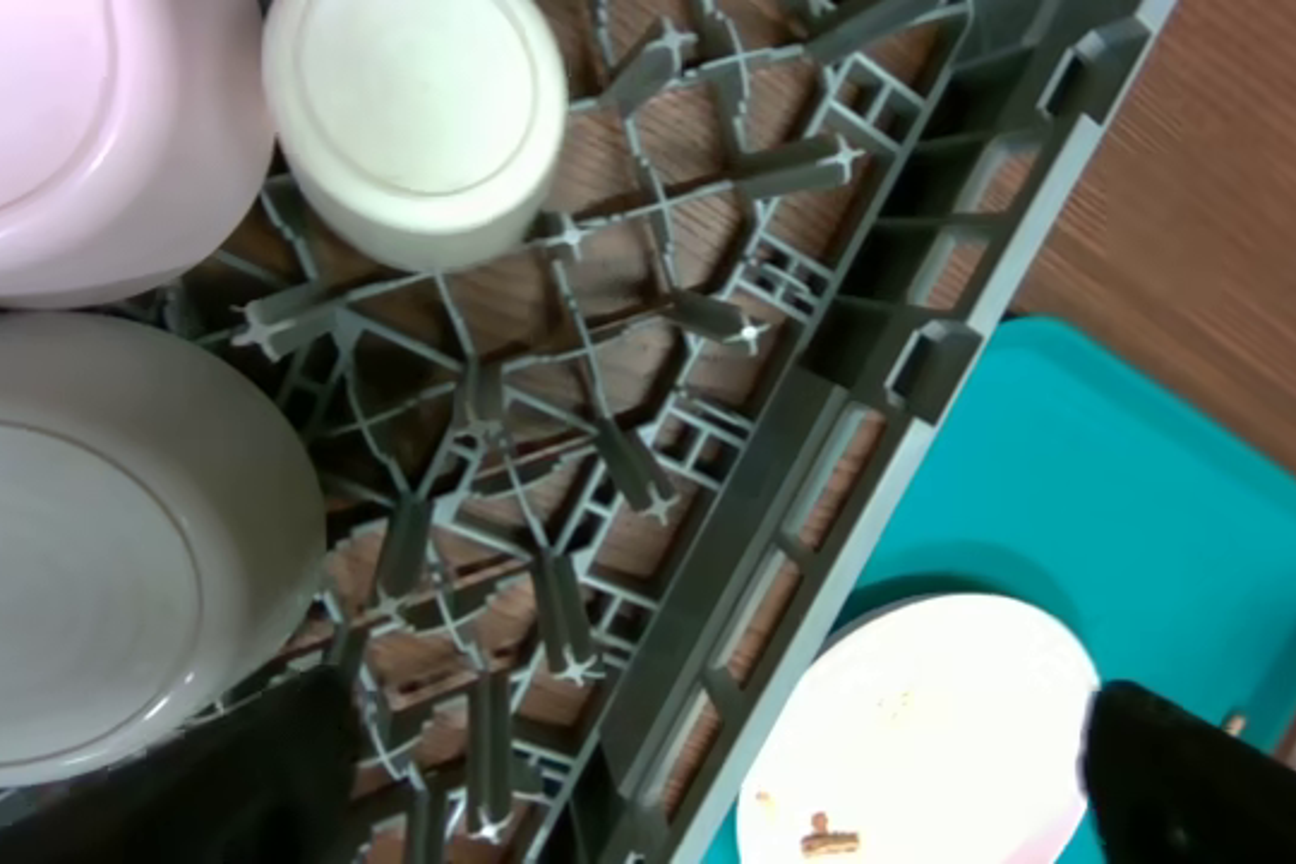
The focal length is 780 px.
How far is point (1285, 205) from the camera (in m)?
0.369
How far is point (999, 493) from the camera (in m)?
0.356
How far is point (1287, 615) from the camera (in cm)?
42.9
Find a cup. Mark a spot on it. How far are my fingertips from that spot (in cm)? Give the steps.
Where the fingertips would meet: at (717, 710), depth ≈ 9.5 cm
Cup: at (416, 121), depth ≈ 15.3 cm
Ahead = object depth - fingertip depth = 15.3 - 9.5 = 5.8 cm
Right of the fingertips ≈ -6.0 cm
Down from the fingertips ≈ -9.5 cm
Straight-line distance = √(ahead² + right² + down²) = √(5.8² + (-6.0)² + (-9.5)²) = 12.6 cm
